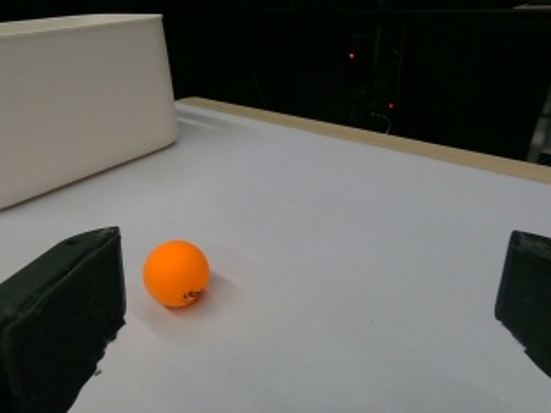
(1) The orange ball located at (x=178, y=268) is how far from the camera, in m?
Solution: 0.222 m.
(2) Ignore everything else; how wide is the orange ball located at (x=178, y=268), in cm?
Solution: 3.9 cm.
